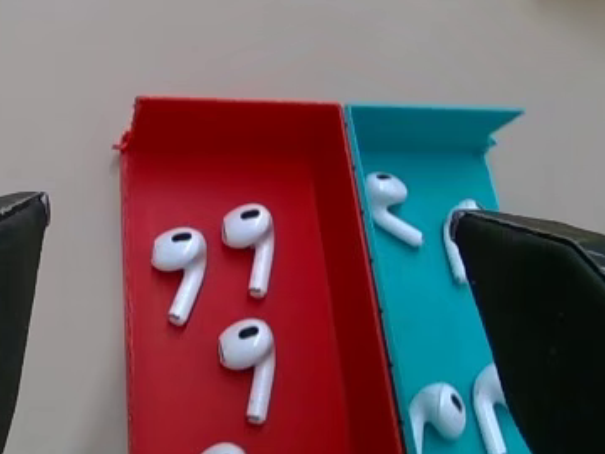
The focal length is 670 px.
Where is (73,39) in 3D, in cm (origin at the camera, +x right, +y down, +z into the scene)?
(-8.9, -7.3, 24.6)

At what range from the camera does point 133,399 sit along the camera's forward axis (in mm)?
203

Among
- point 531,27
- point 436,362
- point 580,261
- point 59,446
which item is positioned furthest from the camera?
point 531,27

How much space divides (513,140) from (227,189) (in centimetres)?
12.8

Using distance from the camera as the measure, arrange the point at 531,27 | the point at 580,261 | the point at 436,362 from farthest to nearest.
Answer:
the point at 531,27 → the point at 436,362 → the point at 580,261

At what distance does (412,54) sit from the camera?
29.3 cm

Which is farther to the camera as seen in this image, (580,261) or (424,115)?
(424,115)

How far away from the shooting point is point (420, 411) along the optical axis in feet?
0.744

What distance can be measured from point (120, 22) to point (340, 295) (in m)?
0.137

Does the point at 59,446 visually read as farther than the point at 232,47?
No

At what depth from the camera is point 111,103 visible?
0.790ft

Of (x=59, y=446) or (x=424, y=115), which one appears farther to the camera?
(x=424, y=115)

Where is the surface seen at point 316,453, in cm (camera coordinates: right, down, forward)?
(0.4, 7.0, 21.4)

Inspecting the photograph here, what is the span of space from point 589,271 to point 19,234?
0.069 m

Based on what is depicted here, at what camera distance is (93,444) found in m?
0.198

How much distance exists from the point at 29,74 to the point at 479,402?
0.646 feet

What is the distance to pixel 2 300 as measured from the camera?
77 millimetres

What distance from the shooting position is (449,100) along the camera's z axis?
28.9 centimetres

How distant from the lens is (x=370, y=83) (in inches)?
11.03

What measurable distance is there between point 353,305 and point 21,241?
147mm

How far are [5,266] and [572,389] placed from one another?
2.67 inches

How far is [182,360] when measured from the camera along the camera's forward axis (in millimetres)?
211

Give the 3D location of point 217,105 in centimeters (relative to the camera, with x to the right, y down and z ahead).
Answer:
(-2.9, -4.1, 22.0)
